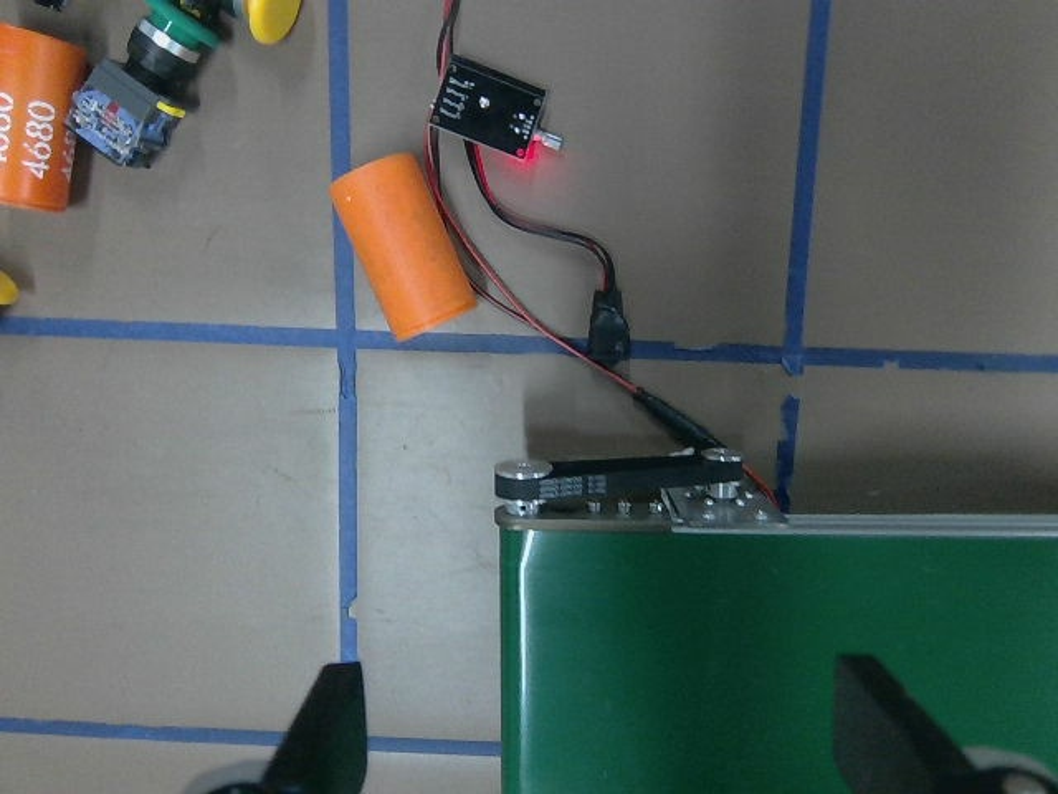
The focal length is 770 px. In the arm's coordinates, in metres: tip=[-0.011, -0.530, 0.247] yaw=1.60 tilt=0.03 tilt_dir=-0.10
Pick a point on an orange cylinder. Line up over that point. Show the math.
Orange cylinder: at (390, 219)
Going straight down, the gripper lands at: (561, 435)
Offset right in the picture ≈ -0.080 m
Offset up in the picture ≈ 0.113 m
Picture right, in the arm's axes = (cos(yaw), sin(yaw)) = (cos(1.60), sin(1.60)) = (-0.029, 1.000)
Picture up, in the arm's axes = (-sin(yaw), cos(yaw)) = (-1.000, -0.029)
Move = offset right × picture right + offset up × picture up = -0.080 × (-0.029, 1.000) + 0.113 × (-1.000, -0.029) = (-0.111, -0.083) m
New position = tip + move = (-0.011, -0.530) + (-0.111, -0.083) = (-0.122, -0.613) m
Distance to move = √((-0.111)² + (-0.083)²) = 0.139 m
Lined up before the move (within 0.02 m)? 0.139 ≥ 0.02, so no
